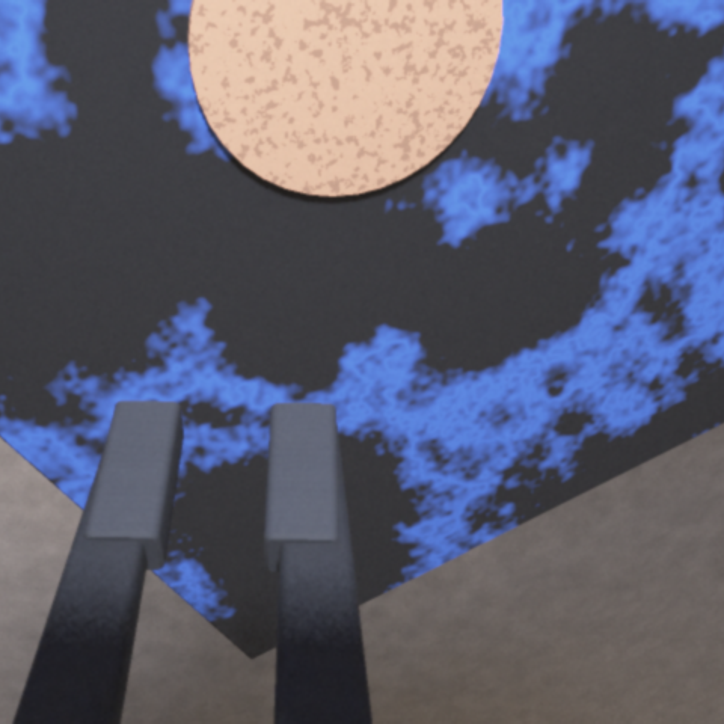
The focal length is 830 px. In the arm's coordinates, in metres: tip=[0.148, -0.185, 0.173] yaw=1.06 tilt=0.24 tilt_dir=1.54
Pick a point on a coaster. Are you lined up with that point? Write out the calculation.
Coaster: at (341, 83)
Where the gripper would land: (150, 59)
Offset right in the image ~ 0.055 m
Offset up in the image ~ -0.009 m
Image right, in the arm's axes = (cos(yaw), sin(yaw)) = (cos(1.06), sin(1.06)) = (0.489, 0.872)
Image up, in the arm's axes = (-sin(yaw), cos(yaw)) = (-0.872, 0.489)
Move = offset right * image right + offset up * image up = 0.055 * (0.489, 0.872) + (-0.009) * (-0.872, 0.489) = (0.035, 0.044) m
Goal = tip + move = (0.148, -0.185) + (0.035, 0.044) = (0.183, -0.141) m
Distance to move = sqrt(0.035**2 + 0.044**2) = 0.056 m
Lined up (within 0.02 m)? 0.056 >= 0.02, so no
